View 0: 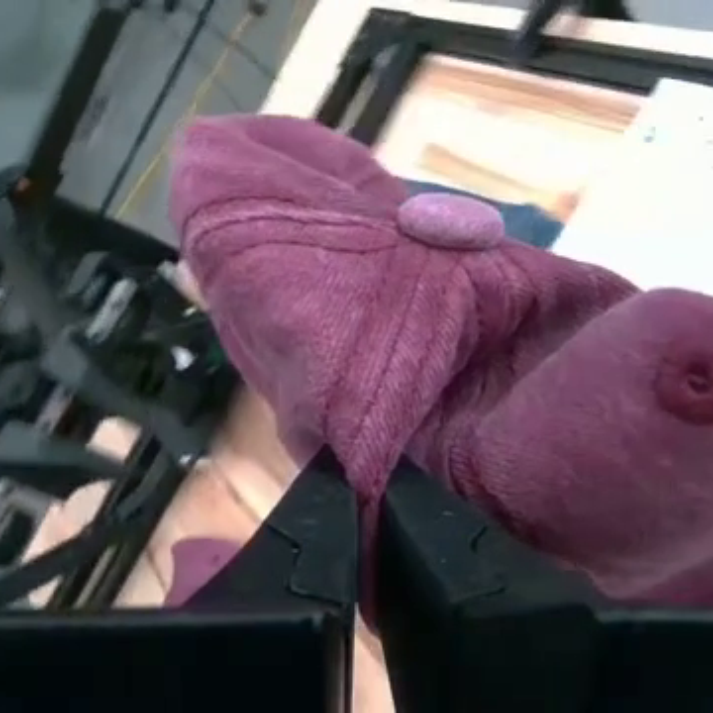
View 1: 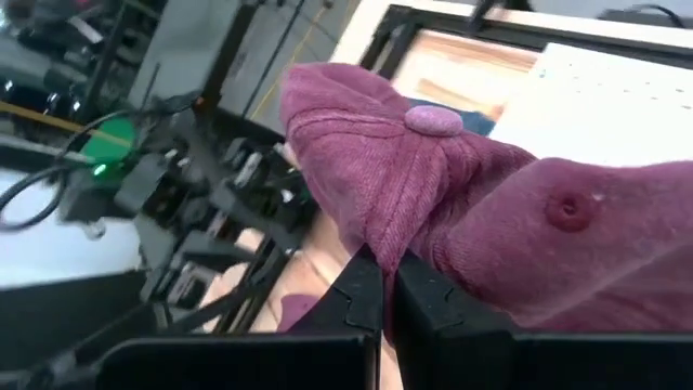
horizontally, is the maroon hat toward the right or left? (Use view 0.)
Right
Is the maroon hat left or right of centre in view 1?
Right
